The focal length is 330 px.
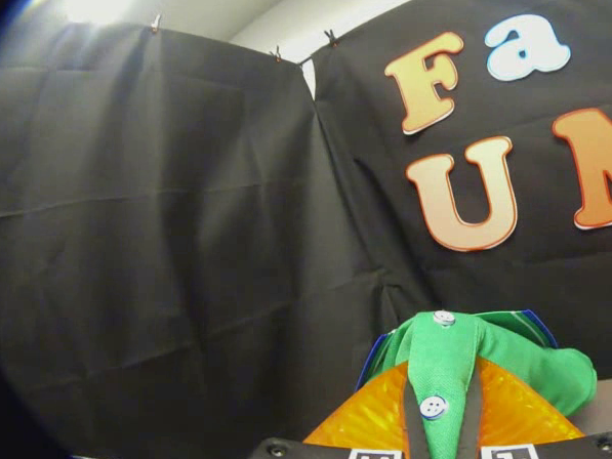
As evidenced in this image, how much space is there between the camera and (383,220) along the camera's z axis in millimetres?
1042

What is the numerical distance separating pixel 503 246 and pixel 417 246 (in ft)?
0.902

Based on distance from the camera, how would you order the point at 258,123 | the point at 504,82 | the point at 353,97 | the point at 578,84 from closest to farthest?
the point at 578,84, the point at 504,82, the point at 258,123, the point at 353,97

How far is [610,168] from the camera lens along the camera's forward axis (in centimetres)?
50.1

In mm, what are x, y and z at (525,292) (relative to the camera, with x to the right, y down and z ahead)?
(572, 208, 730)

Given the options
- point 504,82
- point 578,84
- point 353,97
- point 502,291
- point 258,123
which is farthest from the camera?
point 353,97

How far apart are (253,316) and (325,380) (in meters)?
0.306

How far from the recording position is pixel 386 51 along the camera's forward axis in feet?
3.131

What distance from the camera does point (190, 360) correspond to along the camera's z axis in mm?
679

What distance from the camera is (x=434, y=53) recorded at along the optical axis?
0.822m

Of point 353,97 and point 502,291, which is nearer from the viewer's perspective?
point 502,291

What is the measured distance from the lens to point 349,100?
1.096 meters

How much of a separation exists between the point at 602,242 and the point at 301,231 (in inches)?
31.85

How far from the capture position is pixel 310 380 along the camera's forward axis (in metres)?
0.855

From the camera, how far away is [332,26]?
1.216 metres

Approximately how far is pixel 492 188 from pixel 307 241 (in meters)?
0.545

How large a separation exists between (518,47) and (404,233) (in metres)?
0.732

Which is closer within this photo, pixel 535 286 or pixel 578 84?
pixel 578 84

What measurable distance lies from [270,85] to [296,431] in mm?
1188

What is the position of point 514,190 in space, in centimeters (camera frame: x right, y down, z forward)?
(51.5, -11.6, 70.4)

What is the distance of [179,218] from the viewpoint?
73.8cm

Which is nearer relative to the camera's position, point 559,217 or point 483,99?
point 559,217

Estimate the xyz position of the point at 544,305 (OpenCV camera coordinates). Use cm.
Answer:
(61.4, 25.2, 69.1)
